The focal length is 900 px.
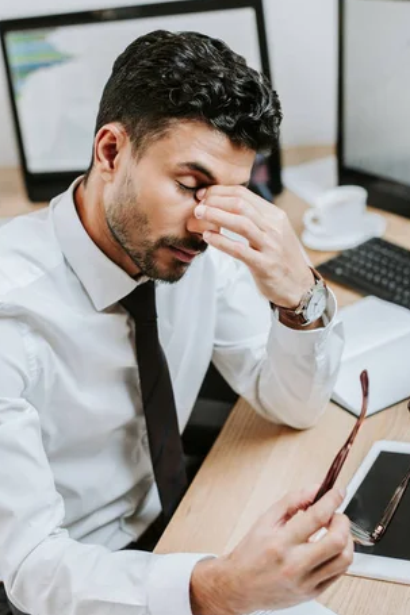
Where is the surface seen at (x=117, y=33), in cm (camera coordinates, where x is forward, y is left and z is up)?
(193, 19, 59)

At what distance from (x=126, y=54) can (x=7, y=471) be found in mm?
559

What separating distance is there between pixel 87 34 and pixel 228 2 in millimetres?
313

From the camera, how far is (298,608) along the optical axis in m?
0.99

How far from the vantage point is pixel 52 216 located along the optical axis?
1245 millimetres

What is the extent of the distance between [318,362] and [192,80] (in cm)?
45

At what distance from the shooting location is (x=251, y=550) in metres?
0.95

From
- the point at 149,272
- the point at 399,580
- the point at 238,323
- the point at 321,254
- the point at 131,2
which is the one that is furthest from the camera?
the point at 131,2

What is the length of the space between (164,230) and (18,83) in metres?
1.01

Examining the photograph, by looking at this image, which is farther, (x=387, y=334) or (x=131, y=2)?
(x=131, y=2)

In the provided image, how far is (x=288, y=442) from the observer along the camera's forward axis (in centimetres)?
129

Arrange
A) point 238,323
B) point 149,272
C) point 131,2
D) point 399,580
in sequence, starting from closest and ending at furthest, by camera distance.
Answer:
1. point 399,580
2. point 149,272
3. point 238,323
4. point 131,2

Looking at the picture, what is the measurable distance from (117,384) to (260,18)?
0.96m

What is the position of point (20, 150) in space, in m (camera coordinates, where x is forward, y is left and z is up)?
(2.07, 0.42, 0.36)

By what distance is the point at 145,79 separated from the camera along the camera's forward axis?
44.6 inches

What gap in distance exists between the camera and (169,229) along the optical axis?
45.6 inches

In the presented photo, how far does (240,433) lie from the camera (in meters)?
1.33

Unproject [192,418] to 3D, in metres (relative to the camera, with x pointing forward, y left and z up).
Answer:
(1.61, 0.02, -0.20)

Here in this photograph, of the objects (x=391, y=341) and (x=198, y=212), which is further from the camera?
(x=391, y=341)

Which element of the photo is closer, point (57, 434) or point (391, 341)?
point (57, 434)

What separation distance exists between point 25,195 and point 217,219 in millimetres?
1148

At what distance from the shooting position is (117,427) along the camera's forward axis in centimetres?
129

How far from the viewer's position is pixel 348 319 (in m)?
1.53
